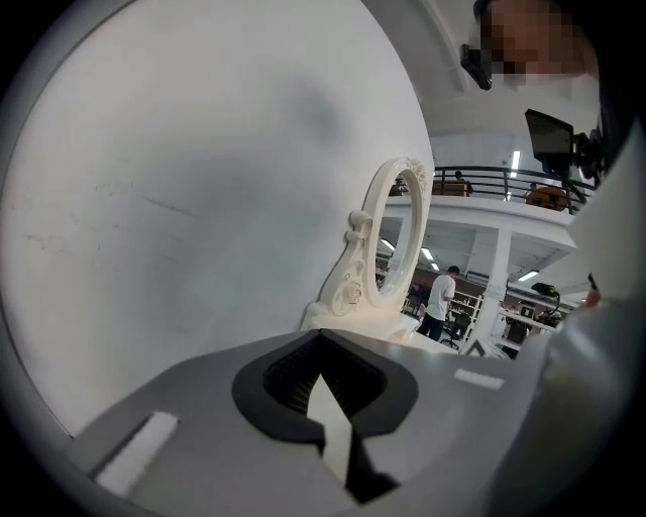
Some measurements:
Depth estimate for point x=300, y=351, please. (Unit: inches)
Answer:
3.3 inches
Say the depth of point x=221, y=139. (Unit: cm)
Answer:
20.5 centimeters
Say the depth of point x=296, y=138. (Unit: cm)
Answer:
29.0 centimeters
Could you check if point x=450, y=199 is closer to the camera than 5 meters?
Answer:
yes
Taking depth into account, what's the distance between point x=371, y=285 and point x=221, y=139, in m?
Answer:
0.567 meters
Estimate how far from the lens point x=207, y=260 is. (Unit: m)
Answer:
0.242 meters
